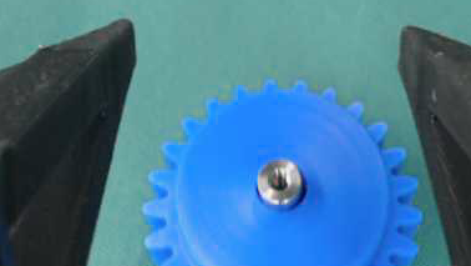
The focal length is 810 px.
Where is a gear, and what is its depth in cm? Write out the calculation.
Position in the image: (279, 191)
Endpoints: (151, 181), (416, 181)
Size in pixels = 416 - 151 = 265 px
True size ≈ 7.7 cm
Distance from the camera = focal length × true size / size in pixels = 810 × 7.7 / 265 = 23.5 cm
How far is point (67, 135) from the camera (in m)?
0.12
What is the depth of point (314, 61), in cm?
29.0
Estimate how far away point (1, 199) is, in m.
0.09
